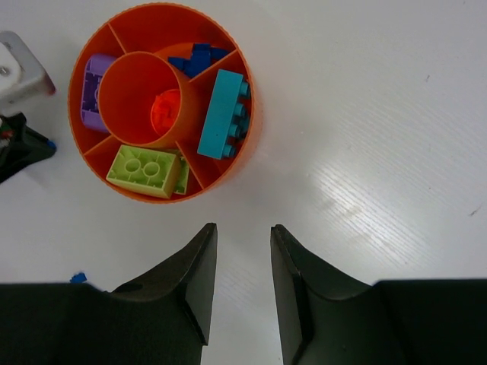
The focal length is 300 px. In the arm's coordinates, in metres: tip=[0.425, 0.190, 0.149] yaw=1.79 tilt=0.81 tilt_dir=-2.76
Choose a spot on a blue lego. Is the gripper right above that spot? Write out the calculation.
Blue lego: pixel (227, 121)
Where the gripper would land: (272, 197)
Offset right in the image ≈ -0.024 m
Offset up in the image ≈ 0.065 m
Image right, in the arm's axes = (cos(yaw), sin(yaw)) = (cos(1.79), sin(1.79)) = (-0.217, 0.976)
Image up, in the arm's axes = (-sin(yaw), cos(yaw)) = (-0.976, -0.217)
Move = offset right * image right + offset up * image up = -0.024 * (-0.217, 0.976) + 0.065 * (-0.976, -0.217) = (-0.058, -0.038) m
New position = tip + move = (0.425, 0.190) + (-0.058, -0.038) = (0.367, 0.152) m
Length of the move = sqrt((-0.058)^2 + (-0.038)^2) = 0.069 m
Lined up (within 0.02 m)? 0.069 >= 0.02, so no
